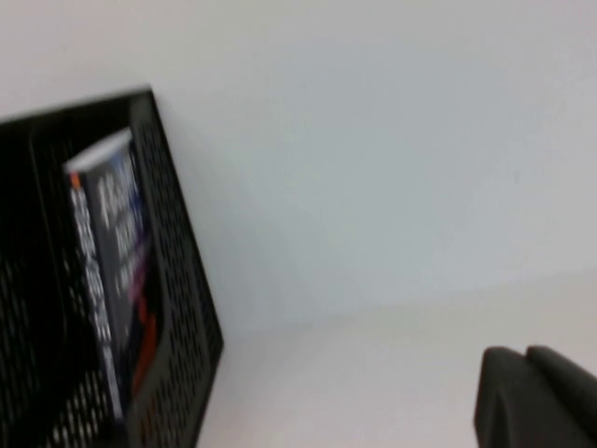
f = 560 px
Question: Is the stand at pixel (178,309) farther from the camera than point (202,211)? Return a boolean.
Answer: false

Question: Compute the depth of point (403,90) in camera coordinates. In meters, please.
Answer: 0.552

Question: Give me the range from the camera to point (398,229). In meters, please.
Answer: 0.599

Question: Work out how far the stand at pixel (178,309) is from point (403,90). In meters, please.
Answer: 0.298

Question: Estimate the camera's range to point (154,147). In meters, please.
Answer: 0.518

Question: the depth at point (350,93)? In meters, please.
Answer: 0.553

